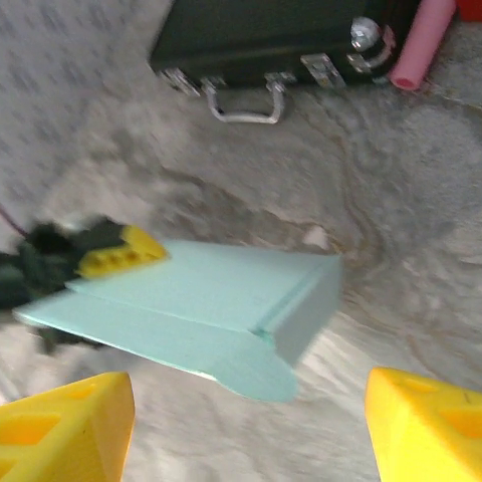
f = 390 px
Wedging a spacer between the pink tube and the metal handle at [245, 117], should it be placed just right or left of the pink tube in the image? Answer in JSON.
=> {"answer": "left"}
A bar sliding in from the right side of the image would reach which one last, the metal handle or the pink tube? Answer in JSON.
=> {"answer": "the metal handle"}
